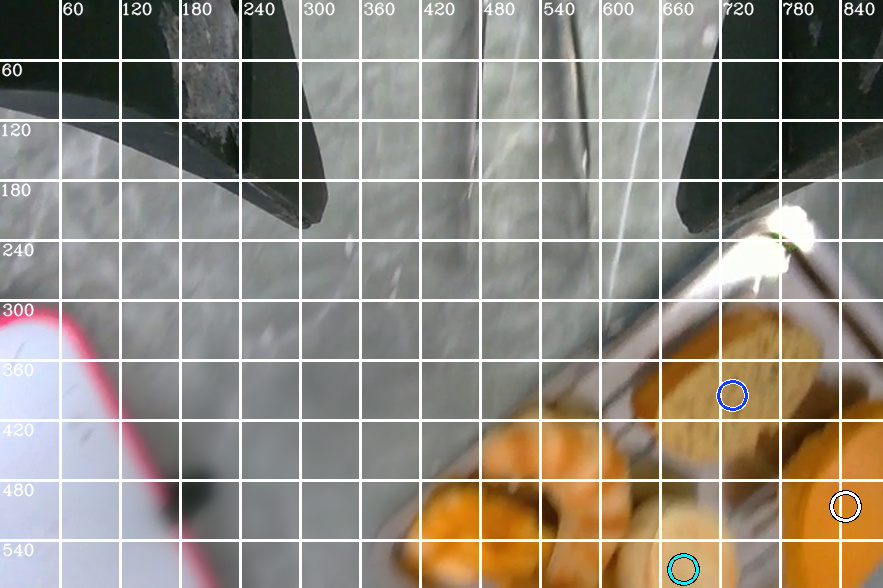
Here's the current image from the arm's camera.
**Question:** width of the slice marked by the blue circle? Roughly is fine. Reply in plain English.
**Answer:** Best guess: 3 inches.

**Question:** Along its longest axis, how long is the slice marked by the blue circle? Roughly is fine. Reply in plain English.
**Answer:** It's about 4 inches long.

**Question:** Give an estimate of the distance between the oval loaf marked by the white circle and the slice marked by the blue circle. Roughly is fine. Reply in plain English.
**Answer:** roughly 4 inches

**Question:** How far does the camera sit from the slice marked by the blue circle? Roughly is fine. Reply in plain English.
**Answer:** Estimated at 14 inches.

